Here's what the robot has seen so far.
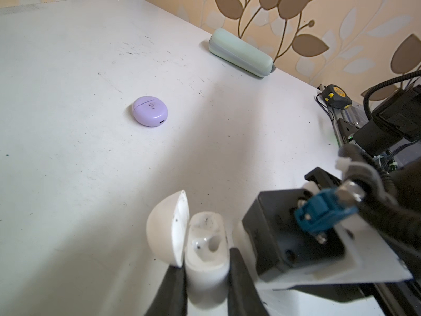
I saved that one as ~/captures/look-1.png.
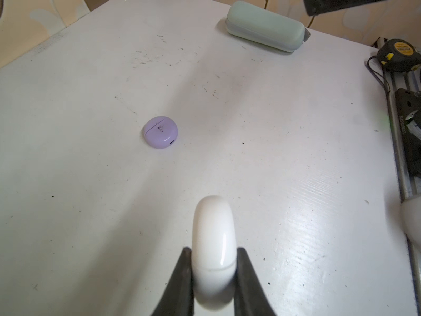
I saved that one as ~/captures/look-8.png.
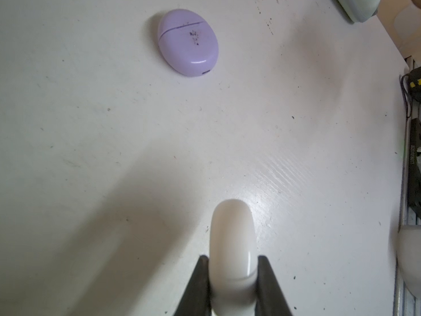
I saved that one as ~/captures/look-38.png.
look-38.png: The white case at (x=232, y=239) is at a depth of 0.08 m.
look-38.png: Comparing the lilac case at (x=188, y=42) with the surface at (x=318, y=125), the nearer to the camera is the lilac case at (x=188, y=42).
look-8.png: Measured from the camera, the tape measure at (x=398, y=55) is 0.37 m away.
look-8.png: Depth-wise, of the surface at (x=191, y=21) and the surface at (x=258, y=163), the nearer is the surface at (x=258, y=163).
